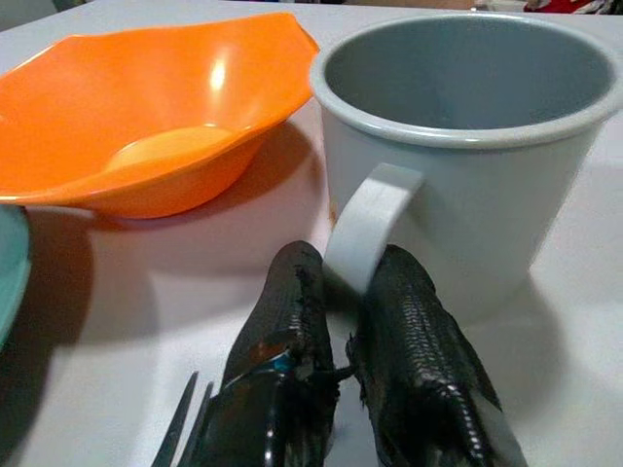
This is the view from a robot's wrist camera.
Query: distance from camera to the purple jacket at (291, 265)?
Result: This photo doesn't show any purple jacket.
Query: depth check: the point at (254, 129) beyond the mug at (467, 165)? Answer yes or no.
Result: Yes.
